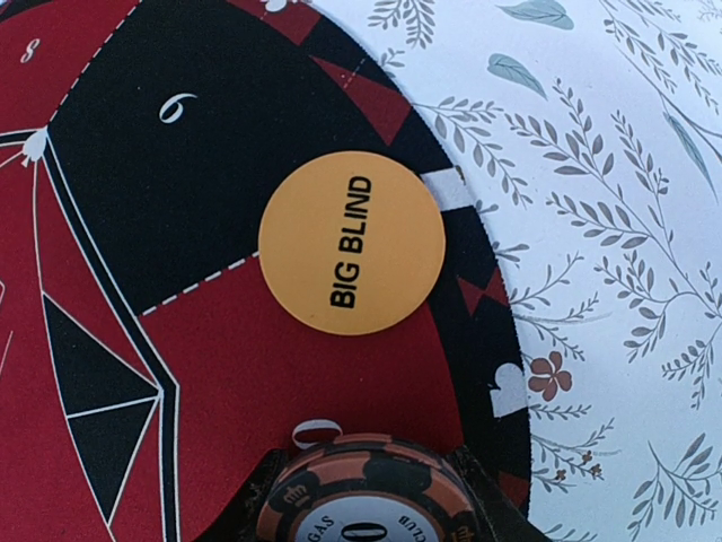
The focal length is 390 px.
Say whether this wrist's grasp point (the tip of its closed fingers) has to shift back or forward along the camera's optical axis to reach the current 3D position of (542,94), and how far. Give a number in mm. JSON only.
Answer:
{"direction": "forward", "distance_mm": 18}

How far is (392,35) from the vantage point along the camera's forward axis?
0.114 m

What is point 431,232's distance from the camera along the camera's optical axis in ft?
0.327

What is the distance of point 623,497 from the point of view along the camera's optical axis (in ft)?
0.308

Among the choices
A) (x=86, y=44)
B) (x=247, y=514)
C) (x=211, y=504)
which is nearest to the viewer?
(x=247, y=514)

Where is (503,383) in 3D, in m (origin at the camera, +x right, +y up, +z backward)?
(0.038, -0.031, -0.097)

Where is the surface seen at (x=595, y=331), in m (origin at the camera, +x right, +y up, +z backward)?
(0.070, -0.019, -0.101)

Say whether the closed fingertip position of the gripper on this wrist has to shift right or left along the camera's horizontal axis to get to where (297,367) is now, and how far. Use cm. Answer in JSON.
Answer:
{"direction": "left", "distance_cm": 1.9}

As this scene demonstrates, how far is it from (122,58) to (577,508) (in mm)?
225

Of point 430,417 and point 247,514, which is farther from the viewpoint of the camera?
point 430,417

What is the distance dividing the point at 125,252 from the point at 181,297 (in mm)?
25

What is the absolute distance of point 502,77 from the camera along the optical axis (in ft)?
0.366

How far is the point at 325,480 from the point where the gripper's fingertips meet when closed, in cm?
4.1

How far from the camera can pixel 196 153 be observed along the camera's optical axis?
0.106 meters

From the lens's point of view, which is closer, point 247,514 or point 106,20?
point 247,514

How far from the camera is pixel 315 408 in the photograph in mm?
97

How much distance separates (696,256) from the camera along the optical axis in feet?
0.342

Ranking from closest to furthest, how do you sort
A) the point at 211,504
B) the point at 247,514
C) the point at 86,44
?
1. the point at 247,514
2. the point at 211,504
3. the point at 86,44

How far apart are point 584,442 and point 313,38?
0.155 meters

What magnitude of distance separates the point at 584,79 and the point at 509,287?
3.33 inches

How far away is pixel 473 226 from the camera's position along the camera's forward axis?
10.2 cm

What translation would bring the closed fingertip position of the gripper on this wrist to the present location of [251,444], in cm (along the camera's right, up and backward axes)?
(-3.2, 0.4, -0.2)

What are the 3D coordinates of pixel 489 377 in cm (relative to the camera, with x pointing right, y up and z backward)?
(3.4, -2.9, -9.7)

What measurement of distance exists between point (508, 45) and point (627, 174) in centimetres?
6.1

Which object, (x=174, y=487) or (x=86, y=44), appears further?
(x=86, y=44)

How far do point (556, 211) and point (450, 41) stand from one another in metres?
0.067

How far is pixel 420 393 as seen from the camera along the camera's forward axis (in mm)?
97
